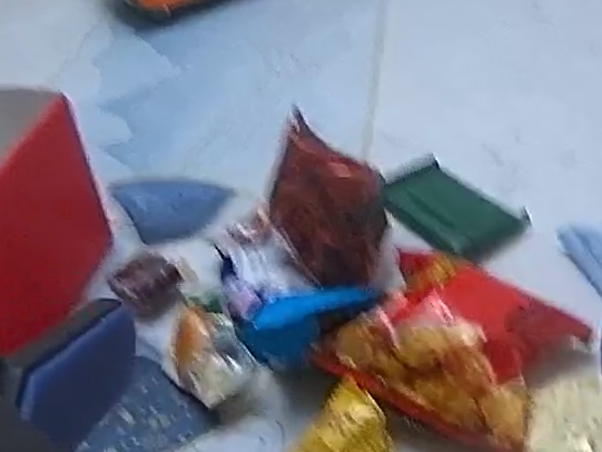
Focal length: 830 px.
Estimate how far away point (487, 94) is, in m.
0.60
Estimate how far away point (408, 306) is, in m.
0.34
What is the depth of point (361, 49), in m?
0.68
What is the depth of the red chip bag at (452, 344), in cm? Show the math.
Real span: about 7.0 cm
Edge pixels: (413, 418), (490, 275)
Apparent span = sqrt((490 - 413)^2 + (418 - 275)^2) = 162 px
Distance = focal length * real span / apparent span = 830 * 7.0 / 162 = 35.9 cm
